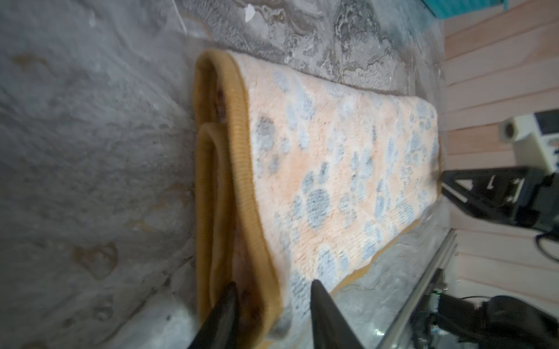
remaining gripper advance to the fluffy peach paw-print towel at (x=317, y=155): 0.056 meters
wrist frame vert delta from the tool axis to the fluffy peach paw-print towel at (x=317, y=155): up: 0.044 meters
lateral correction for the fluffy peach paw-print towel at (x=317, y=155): right
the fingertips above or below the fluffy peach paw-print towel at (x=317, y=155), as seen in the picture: below
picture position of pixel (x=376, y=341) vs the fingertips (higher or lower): lower
